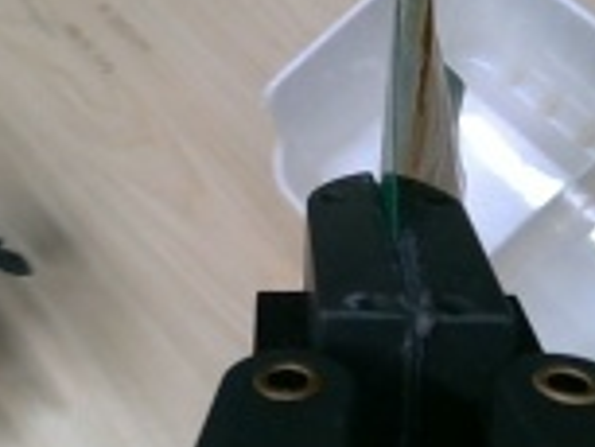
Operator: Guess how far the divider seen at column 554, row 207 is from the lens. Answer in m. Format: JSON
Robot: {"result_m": 0.363}
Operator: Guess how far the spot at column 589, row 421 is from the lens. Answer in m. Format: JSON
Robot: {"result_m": 0.067}
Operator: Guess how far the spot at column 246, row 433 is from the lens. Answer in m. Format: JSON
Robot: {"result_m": 0.065}
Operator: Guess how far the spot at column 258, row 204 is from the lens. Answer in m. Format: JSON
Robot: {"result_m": 0.455}
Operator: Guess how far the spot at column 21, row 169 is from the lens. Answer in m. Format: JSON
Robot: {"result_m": 0.495}
